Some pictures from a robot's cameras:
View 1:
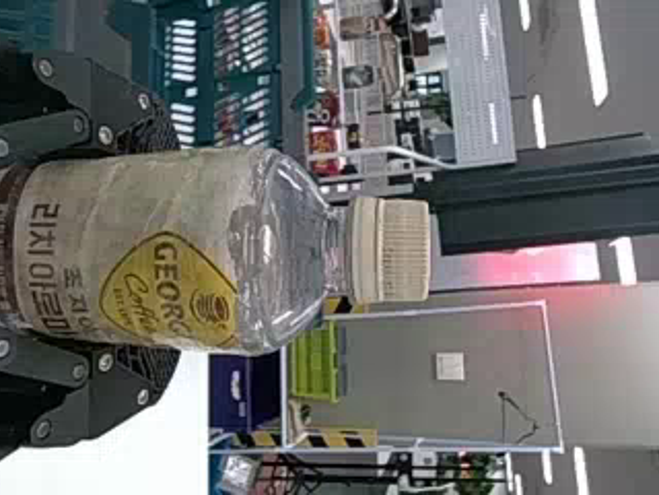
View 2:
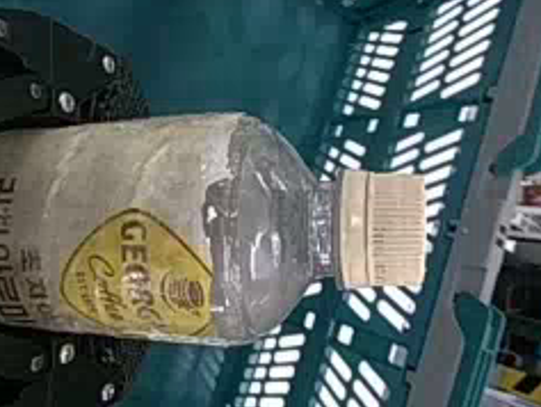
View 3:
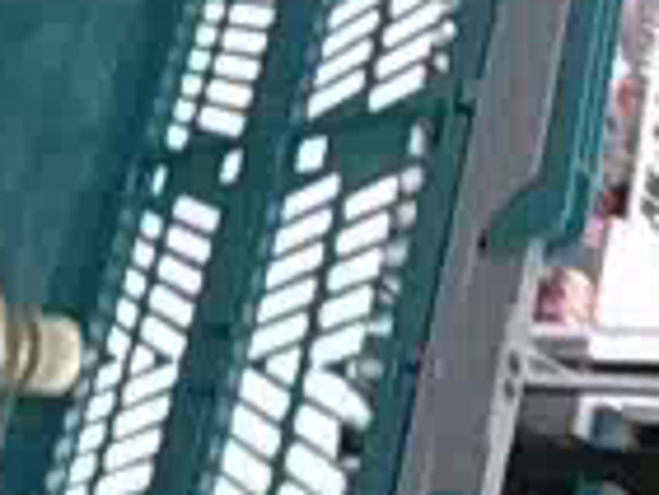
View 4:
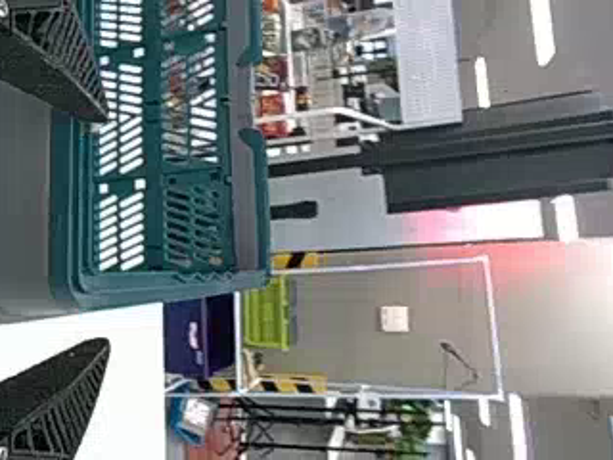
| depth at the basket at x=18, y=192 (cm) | 18 |
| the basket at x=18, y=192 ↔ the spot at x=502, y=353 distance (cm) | 217 |
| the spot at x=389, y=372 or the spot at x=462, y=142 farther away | spot at x=389, y=372 |
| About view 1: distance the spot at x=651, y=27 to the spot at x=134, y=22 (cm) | 402 |
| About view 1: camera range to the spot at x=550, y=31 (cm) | 512 |
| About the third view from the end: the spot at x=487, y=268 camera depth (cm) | 27 |
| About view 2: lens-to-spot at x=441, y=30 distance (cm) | 38 |
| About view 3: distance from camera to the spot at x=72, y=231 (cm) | 46 |
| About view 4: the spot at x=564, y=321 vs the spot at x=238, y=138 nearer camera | spot at x=238, y=138 |
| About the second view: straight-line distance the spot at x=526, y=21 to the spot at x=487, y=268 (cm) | 17 |
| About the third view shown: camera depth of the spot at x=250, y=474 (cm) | 34 |
